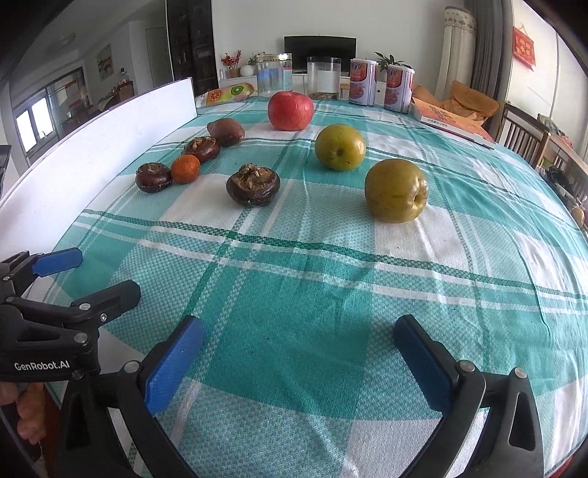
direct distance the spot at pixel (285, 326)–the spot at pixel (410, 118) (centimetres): 50.4
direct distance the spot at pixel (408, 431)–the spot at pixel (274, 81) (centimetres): 63.0
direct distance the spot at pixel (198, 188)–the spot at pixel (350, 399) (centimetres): 20.6
